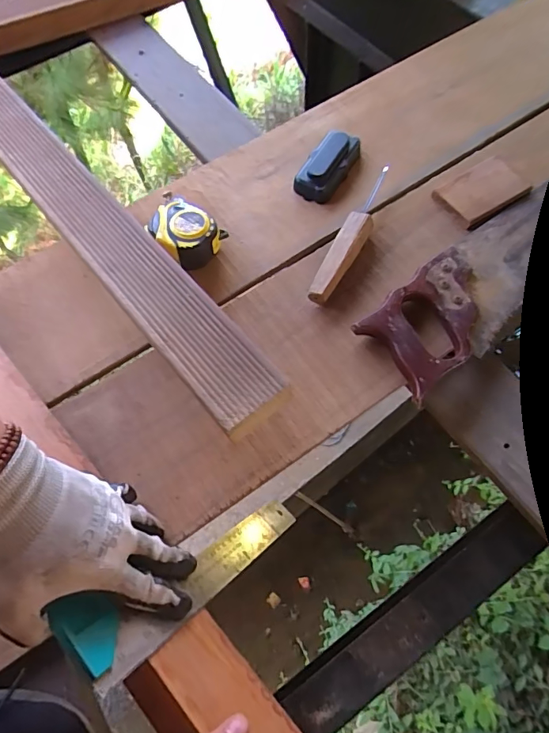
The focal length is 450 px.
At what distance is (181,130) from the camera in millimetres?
655

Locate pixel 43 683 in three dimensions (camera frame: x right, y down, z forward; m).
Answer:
(-0.192, 0.263, 0.375)

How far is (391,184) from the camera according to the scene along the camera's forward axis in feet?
1.893

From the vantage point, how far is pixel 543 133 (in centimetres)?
61.5

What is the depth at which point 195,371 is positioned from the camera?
0.387 metres

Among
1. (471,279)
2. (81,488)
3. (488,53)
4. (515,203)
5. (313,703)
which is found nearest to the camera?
(81,488)

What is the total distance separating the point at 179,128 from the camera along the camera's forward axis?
25.80 inches

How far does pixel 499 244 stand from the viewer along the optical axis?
0.530 m

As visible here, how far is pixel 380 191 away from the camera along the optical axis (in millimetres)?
573

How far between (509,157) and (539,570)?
152.4 centimetres

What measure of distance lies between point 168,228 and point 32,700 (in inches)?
17.51

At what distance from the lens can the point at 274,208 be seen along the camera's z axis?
57.1cm

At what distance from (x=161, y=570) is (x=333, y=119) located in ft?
1.990

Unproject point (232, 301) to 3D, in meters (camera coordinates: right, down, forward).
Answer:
(-0.048, -0.074, 0.517)

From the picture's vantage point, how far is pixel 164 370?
1.574 feet

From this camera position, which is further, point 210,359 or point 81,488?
point 210,359

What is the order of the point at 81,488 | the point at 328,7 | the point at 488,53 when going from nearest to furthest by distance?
the point at 81,488
the point at 488,53
the point at 328,7

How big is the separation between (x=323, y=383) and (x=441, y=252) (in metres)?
0.205

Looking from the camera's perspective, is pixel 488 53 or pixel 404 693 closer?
pixel 488 53

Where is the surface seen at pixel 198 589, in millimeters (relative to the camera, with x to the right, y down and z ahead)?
(-63, 187, 379)

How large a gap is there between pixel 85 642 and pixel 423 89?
77.7cm

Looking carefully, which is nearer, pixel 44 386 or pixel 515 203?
pixel 44 386

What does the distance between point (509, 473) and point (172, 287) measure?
1.233ft
